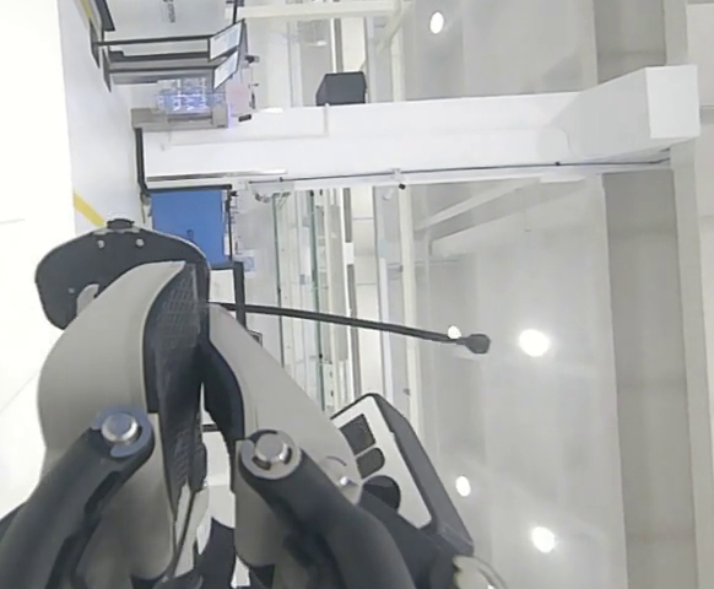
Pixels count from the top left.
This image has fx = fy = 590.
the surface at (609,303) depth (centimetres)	433
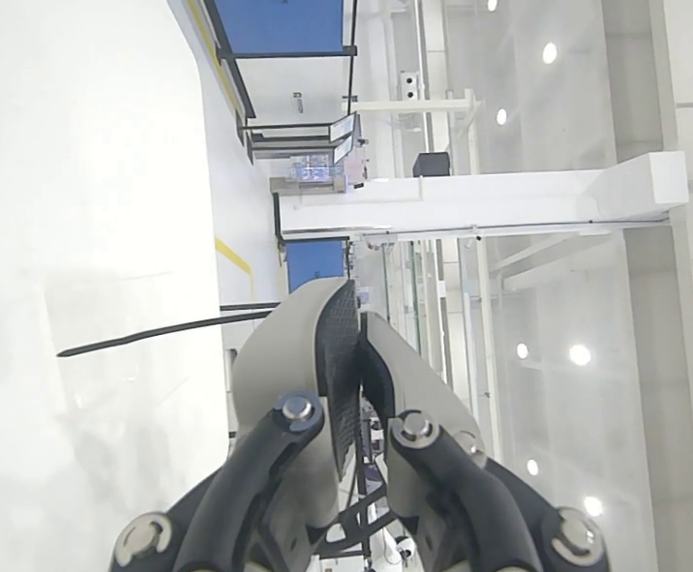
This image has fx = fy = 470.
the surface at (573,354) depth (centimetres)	452
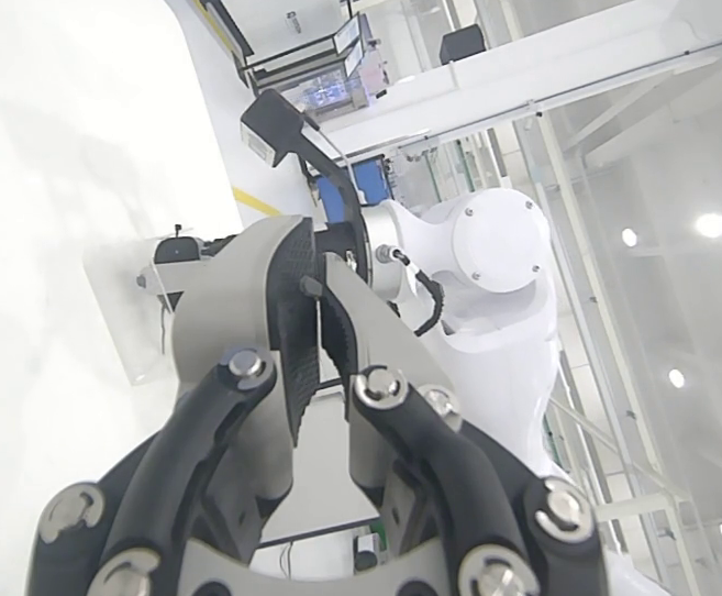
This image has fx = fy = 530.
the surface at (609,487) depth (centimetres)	567
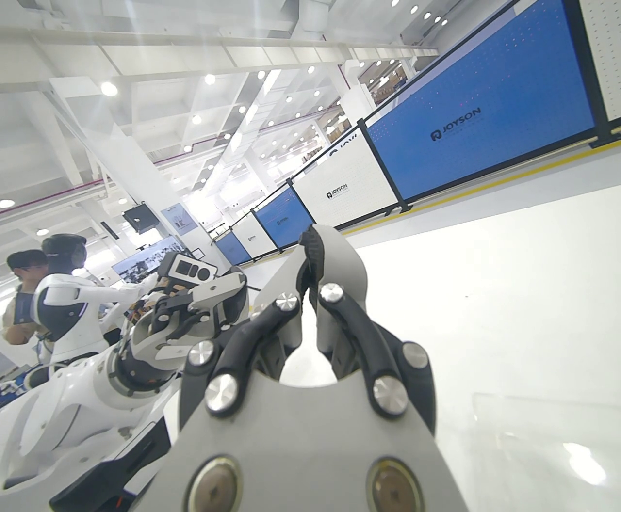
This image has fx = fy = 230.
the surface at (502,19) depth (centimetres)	141
